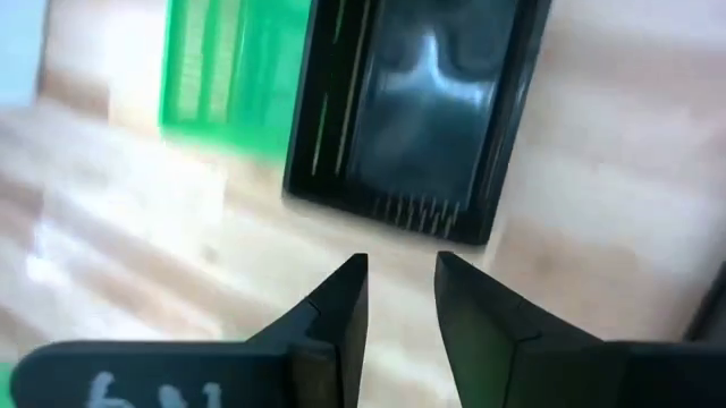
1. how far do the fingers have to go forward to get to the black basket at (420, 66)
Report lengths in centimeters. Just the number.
15.2
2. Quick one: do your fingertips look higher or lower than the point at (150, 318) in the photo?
higher
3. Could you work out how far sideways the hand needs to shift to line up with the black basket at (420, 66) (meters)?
0.026 to the right
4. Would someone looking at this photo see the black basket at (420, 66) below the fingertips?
no
